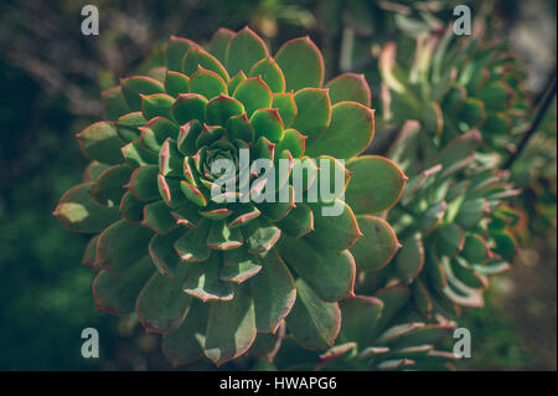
How wide is the succulent rosette at <216, 226> from the gripper's point of view? Spell it out.
Answer: Fifteen centimetres
Calculate the distance from the succulent rosette at <216, 226> to the fleshy leaf at <231, 327>. Spell it out.
Answer: Five centimetres
In the real world, how wide is the fleshy leaf at <231, 327>? Spell it out.
Answer: Two centimetres
Work out how far the succulent rosette at <216, 226> is from the camera's viewpoint. Spell it out.
Answer: Twenty-seven centimetres
